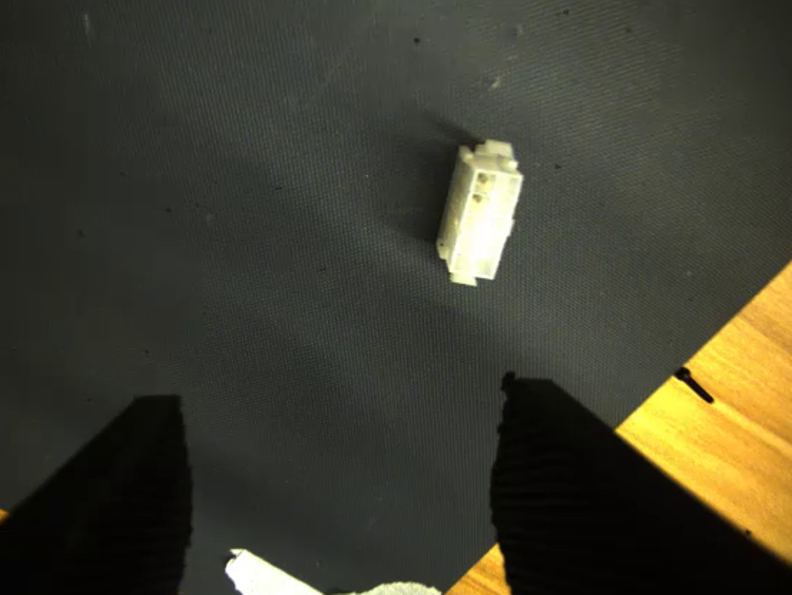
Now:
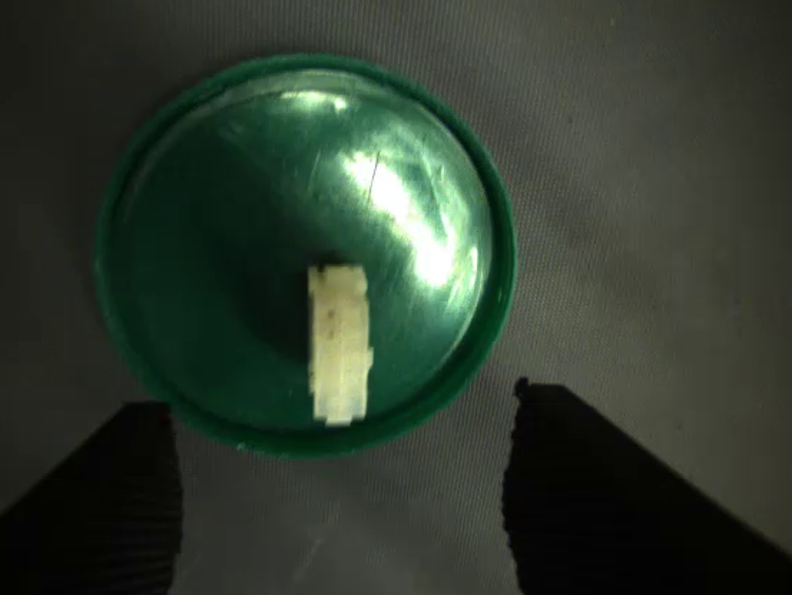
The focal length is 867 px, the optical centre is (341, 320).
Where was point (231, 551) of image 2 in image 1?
out of view
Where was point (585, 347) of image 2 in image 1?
out of view
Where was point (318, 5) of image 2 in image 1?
out of view
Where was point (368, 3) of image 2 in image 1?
out of view
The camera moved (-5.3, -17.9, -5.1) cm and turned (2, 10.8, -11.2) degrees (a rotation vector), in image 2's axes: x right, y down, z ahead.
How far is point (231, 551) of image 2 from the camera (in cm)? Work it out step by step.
In image 1: out of view, so can't triangulate
Depth ≈ 21.5 cm
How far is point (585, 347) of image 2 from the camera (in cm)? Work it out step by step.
In image 1: out of view, so can't triangulate
Depth ≈ 20.1 cm
